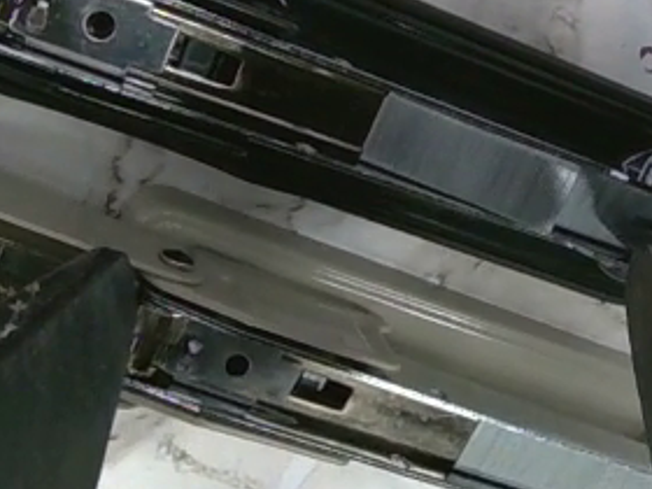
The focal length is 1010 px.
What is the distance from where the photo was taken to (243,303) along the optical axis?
167mm

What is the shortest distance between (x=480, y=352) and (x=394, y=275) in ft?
0.07

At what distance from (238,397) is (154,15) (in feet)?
0.21

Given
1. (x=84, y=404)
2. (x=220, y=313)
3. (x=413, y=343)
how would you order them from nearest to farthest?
(x=84, y=404)
(x=220, y=313)
(x=413, y=343)

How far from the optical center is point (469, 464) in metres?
0.18

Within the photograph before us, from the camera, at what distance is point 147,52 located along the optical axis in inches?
5.65

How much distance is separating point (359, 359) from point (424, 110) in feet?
0.14

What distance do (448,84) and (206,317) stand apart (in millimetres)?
53

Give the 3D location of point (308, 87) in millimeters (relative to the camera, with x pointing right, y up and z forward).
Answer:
(-2, 24, 152)

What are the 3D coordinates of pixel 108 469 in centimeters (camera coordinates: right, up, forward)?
(-4.0, -4.2, 20.1)

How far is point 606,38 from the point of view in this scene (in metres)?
0.19

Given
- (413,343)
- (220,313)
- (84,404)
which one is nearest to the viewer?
(84,404)

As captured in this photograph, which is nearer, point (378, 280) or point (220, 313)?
point (220, 313)

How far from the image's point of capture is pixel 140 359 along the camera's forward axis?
0.533 ft

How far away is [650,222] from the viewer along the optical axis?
17.9cm

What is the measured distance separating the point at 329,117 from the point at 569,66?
2.12 inches

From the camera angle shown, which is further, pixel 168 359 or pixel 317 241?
pixel 317 241

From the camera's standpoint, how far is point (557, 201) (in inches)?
6.84

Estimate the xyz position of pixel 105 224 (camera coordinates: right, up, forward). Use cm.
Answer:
(-3.5, 0.4, 16.9)

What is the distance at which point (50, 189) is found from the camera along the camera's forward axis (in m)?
0.17

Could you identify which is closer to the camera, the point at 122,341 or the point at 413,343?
the point at 122,341

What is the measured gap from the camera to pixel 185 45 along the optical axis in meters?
0.14

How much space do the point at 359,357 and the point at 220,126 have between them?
0.05 metres
